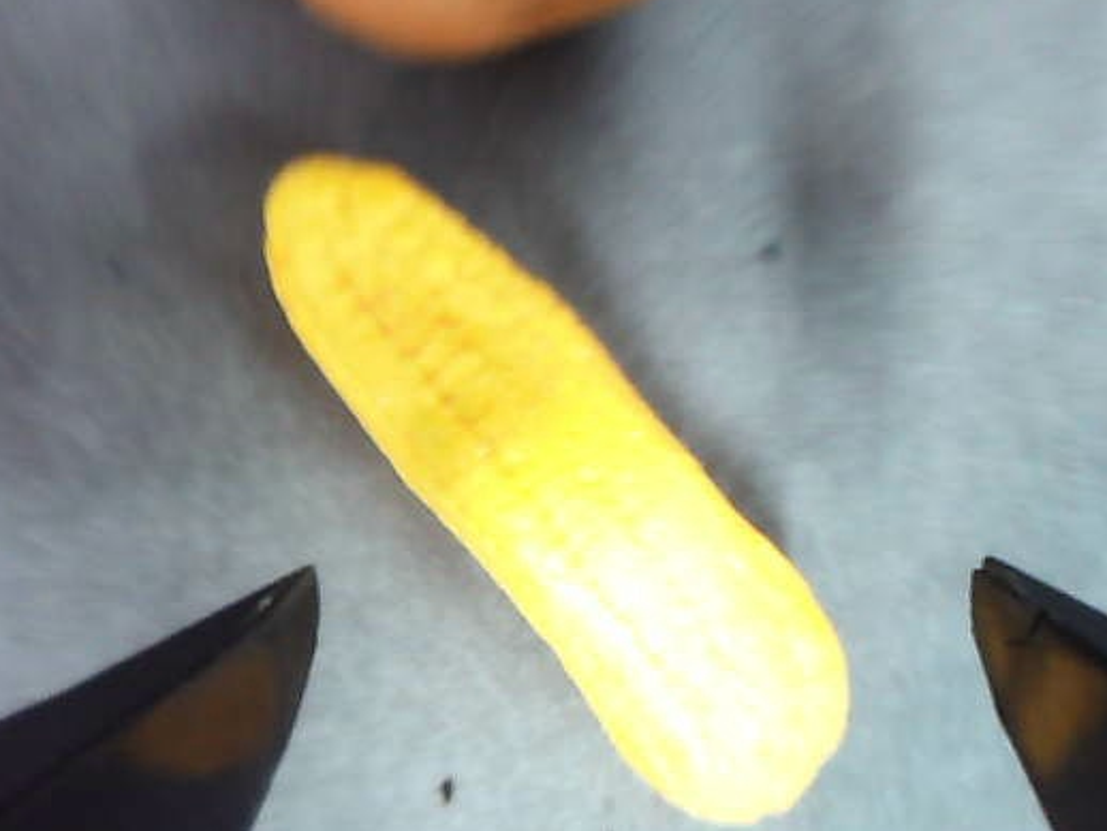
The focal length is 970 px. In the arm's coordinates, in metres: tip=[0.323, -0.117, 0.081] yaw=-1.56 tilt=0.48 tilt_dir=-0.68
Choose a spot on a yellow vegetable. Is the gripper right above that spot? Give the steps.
Yellow vegetable: pixel (697, 644)
Spot straight below the gripper: (603, 567)
Gap right in the picture ≈ 0.016 m
Gap up in the picture ≈ -0.013 m
Picture right, in the arm's axes = (cos(yaw), sin(yaw)) = (cos(-1.56), sin(-1.56)) = (0.011, -1.000)
Picture up, in the arm's axes = (-sin(yaw), cos(yaw)) = (1.000, 0.011)
Move = gap right * picture right + gap up * picture up = 0.016 * (0.011, -1.000) + (-0.013) * (1.000, 0.011) = (-0.013, -0.016) m
Goal = tip + move = (0.323, -0.117) + (-0.013, -0.016) = (0.310, -0.133) m
Distance to move = sqrt((-0.013)^2 + (-0.016)^2) = 0.021 m
Lined up (within 0.02 m)? 0.021 >= 0.02, so no
